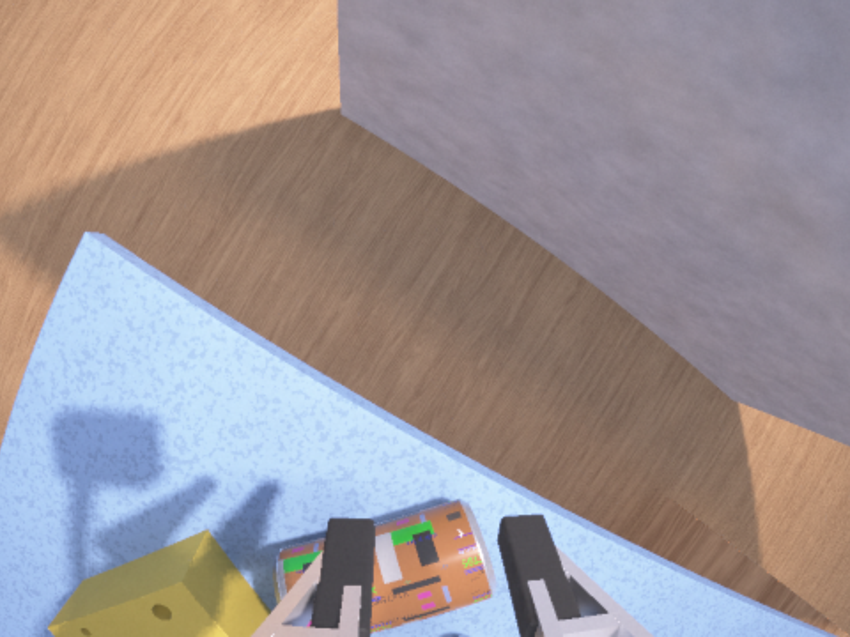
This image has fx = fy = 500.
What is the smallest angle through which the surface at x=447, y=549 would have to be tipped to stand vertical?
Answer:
About 46°
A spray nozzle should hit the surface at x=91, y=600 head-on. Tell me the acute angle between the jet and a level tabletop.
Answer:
About 0°
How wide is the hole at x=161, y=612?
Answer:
About 13 mm
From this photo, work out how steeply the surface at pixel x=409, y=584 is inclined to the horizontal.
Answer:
About 20°
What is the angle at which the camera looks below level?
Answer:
About 79°
